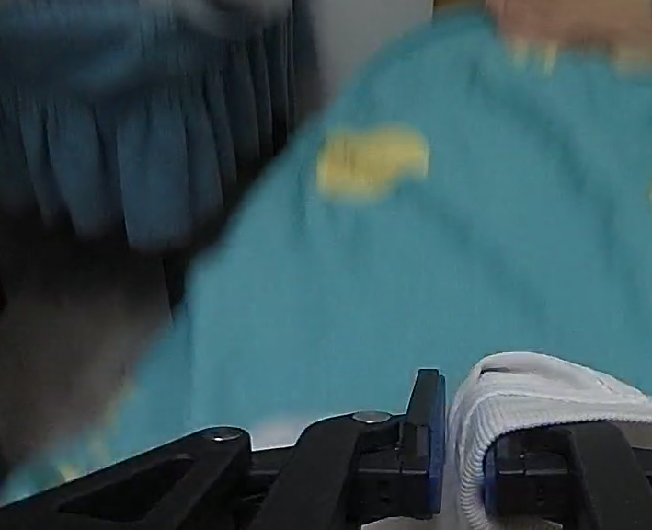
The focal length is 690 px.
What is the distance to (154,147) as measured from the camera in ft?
2.098

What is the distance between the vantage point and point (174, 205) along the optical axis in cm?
69.3

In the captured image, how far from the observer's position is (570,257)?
1.316ft

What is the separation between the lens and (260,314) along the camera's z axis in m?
0.375

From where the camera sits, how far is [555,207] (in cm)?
44.6

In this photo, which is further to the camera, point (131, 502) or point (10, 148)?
point (10, 148)

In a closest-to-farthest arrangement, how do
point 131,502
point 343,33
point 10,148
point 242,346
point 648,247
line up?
point 131,502 → point 242,346 → point 648,247 → point 10,148 → point 343,33

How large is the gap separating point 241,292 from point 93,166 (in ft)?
0.995

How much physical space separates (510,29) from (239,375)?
45.4 cm

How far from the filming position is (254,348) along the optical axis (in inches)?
13.76

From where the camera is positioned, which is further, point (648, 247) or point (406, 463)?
point (648, 247)

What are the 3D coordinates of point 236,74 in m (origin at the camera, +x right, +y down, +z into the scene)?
(-0.102, -0.205, 0.731)

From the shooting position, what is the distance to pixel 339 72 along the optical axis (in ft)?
3.096

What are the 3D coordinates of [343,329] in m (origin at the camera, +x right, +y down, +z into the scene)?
(0.009, 0.033, 0.355)

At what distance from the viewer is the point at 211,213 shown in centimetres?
77.1

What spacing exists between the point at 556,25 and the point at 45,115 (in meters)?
0.489

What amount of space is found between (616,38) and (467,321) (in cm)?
36.9

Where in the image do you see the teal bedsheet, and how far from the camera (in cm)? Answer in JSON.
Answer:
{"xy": [639, 245], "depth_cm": 41.1}
